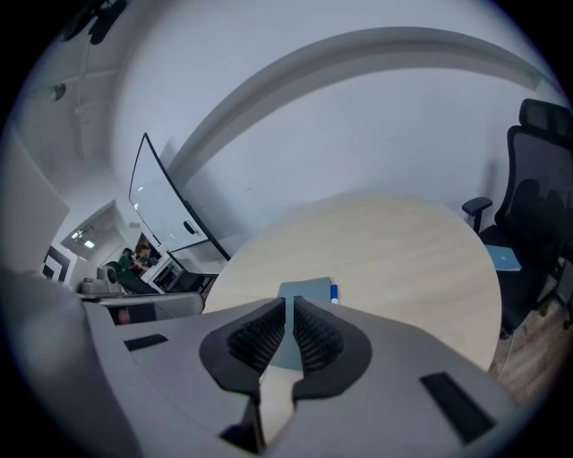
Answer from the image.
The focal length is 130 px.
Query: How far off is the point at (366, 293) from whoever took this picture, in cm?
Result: 27.6 cm
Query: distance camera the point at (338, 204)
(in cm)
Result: 70.1 cm
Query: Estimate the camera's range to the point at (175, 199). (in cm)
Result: 81.2 cm
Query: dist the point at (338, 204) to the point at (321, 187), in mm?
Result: 190 mm
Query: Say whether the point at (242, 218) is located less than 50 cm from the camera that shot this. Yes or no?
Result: no
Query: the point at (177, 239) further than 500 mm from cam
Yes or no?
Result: yes
